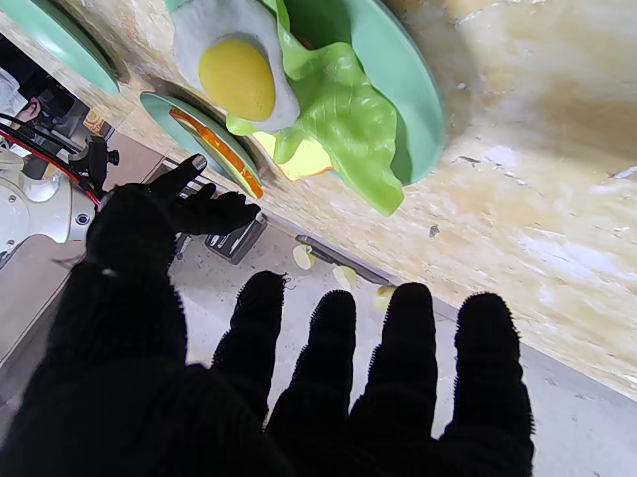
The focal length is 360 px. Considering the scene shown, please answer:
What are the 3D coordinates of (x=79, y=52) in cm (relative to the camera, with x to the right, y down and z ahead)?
(-27.4, -21.4, 39.3)

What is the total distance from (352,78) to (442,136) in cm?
5.4

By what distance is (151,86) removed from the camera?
41.5 cm

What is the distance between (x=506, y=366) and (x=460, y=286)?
1.049ft

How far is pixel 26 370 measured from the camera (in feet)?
2.112

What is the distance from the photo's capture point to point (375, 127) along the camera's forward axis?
0.204 metres

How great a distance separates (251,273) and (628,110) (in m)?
0.584

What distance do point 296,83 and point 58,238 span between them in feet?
1.056

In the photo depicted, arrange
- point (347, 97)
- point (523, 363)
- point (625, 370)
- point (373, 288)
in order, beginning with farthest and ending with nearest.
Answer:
1. point (373, 288)
2. point (523, 363)
3. point (625, 370)
4. point (347, 97)

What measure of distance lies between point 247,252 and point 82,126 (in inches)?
22.59

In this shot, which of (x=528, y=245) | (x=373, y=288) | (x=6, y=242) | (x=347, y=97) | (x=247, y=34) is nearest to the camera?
(x=247, y=34)

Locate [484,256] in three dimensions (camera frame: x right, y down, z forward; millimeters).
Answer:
(139, 16, 320)

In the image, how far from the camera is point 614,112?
0.475 feet

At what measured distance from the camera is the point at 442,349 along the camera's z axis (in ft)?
1.805

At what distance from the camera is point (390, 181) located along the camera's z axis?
218 millimetres

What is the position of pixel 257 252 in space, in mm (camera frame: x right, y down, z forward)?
(-117, 25, 675)

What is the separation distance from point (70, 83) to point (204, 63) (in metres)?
0.715

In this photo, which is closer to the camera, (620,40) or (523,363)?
(620,40)

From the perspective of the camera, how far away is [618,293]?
0.253 metres

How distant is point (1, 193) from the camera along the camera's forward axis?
0.300 metres

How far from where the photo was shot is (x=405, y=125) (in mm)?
197

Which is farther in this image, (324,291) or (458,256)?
(324,291)

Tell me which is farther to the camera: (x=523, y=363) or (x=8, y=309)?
(x=8, y=309)
